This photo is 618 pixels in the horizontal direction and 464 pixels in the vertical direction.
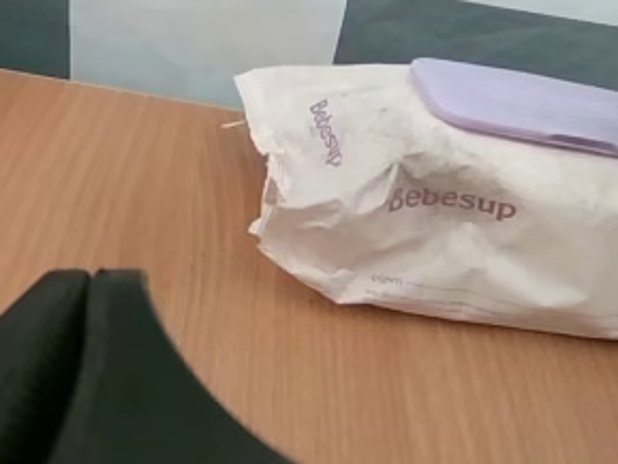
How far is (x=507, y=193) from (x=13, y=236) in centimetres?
20.0

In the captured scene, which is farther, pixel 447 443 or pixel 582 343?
pixel 582 343

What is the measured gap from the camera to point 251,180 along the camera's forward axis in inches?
16.26

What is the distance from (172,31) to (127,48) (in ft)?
0.097

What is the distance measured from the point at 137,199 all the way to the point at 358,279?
0.402ft

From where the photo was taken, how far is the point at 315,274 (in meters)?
0.316

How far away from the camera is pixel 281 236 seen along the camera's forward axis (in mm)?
315

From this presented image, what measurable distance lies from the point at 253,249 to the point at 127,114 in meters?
0.130

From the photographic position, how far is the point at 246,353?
0.318m

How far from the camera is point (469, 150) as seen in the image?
1.044ft

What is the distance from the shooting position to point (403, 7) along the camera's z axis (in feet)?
1.417

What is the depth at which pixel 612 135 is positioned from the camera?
33.9 cm

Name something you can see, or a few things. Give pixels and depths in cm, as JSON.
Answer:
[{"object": "pack", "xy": [524, 217], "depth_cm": 31.6}]

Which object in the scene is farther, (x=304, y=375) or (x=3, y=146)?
(x=3, y=146)

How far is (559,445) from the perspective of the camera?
312 mm

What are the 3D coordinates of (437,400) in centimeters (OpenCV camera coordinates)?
(4.6, 6.1, 31.9)

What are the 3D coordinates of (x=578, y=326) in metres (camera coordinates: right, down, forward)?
(0.101, 0.035, 0.334)

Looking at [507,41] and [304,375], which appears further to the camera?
[507,41]
